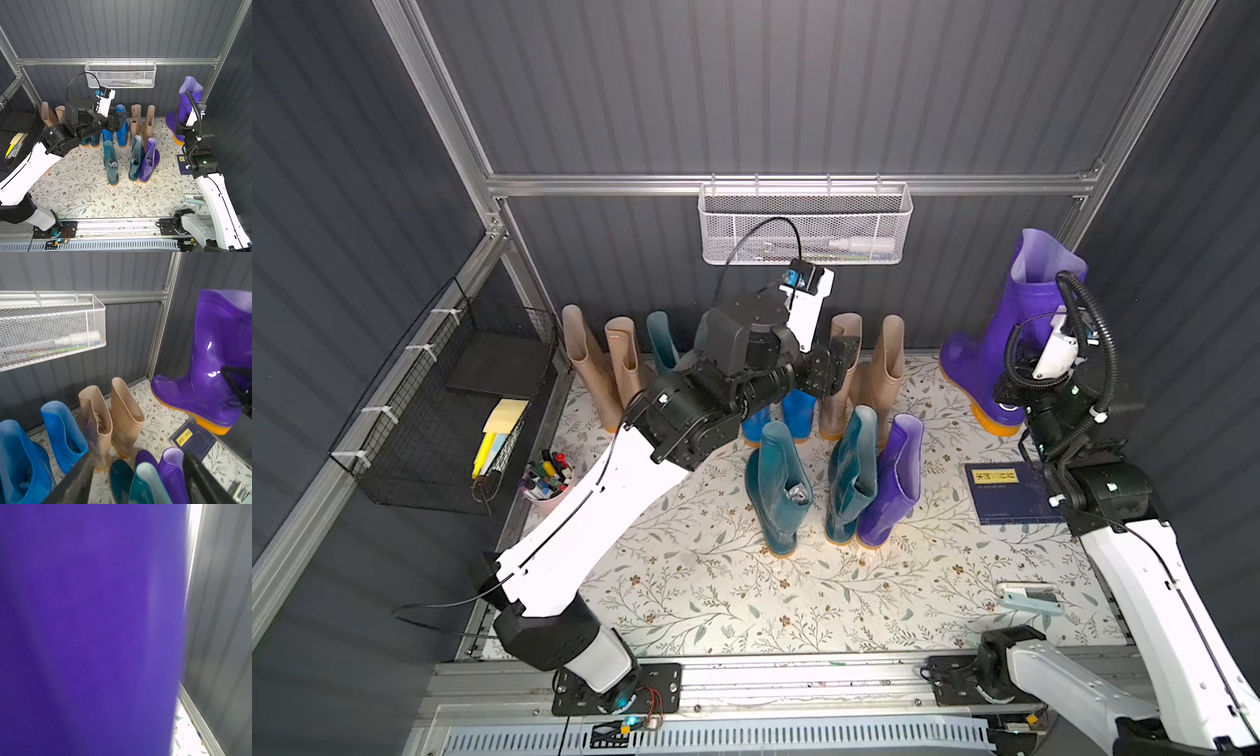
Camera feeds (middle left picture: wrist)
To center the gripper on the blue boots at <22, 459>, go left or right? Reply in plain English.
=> Hmm, left.
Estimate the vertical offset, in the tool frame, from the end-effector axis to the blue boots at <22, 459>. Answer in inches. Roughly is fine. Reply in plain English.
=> It's 9 inches down.
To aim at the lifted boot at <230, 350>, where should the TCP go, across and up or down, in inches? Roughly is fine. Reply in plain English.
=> Shift 7 inches right and 1 inch up.
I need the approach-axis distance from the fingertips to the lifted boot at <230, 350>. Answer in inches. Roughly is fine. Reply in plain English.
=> The lifted boot at <230, 350> is 7 inches ahead.
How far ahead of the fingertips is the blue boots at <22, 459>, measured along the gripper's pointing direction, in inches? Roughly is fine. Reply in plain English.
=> Around 6 inches forward.
